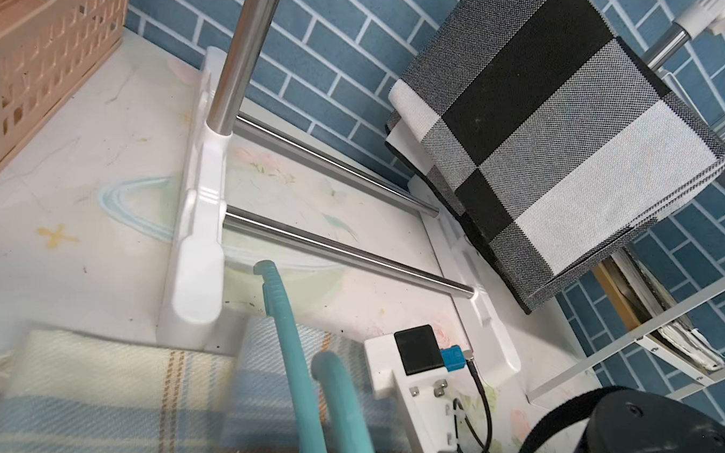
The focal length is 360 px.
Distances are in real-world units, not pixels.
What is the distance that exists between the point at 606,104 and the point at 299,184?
0.355 meters

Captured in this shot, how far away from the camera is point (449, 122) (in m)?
0.457

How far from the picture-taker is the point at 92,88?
385 mm

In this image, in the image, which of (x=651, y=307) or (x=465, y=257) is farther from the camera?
(x=465, y=257)

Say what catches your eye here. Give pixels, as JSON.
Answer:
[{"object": "hanger", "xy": [291, 361]}]

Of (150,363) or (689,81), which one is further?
(689,81)

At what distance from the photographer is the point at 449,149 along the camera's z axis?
461 mm

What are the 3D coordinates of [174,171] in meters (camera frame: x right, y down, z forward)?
(-0.183, -0.047, 0.370)

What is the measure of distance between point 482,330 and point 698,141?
0.280 metres

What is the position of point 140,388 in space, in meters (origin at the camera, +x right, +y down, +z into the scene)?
(-0.132, 0.091, 0.211)

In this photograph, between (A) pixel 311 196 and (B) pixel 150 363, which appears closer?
(B) pixel 150 363

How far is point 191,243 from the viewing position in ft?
0.890

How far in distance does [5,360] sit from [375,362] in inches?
8.38

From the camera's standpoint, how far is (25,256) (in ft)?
0.804

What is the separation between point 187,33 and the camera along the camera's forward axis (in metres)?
0.510

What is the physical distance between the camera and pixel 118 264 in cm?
27.5

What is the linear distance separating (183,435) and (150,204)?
197mm

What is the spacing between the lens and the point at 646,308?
0.404 metres
